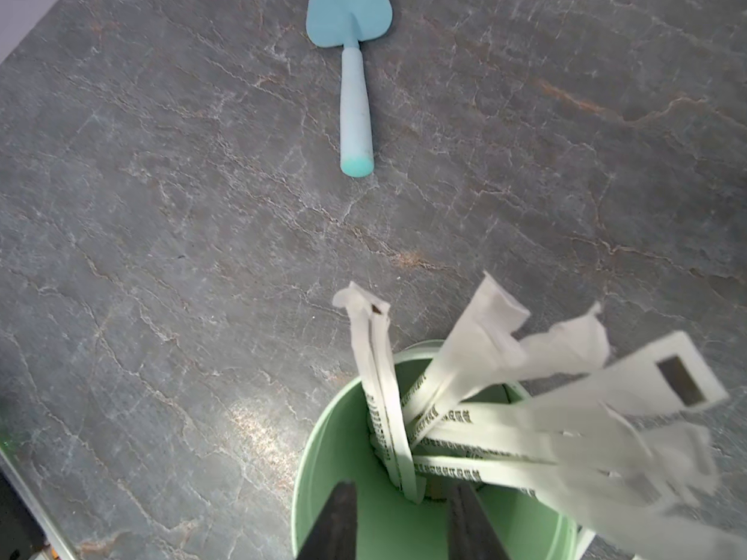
Q: How big is the sideways gap from the hand to the pale blue handle near column 356, row 144, and which way? Measure in millimeters. Reply in plain English.
A: The TCP must translate sideways to align with the pale blue handle near column 356, row 144, by 33 millimeters left.
Q: Calculate the tool-frame translation, excluding approach, that aligns the gripper with the blue trowel near column 348, row 9. Measure in millimeters. Reply in plain English.
A: For a straight-on approach to the blue trowel near column 348, row 9, shift the end effector 44 millimeters left and 124 millimeters up.
Q: What's the depth to the pale blue handle near column 356, row 144? Measure in millimeters. Reply in plain English.
A: The pale blue handle near column 356, row 144 lies at roughly 301 millimeters from the camera.
Q: How far must the jaws travel forward to reach the level of the blue trowel near column 348, row 9? Measure in millimeters. Reply in plain English.
A: Projected onto the approach axis, the distance from the fingertips to the blue trowel near column 348, row 9 comes to 330 millimeters.
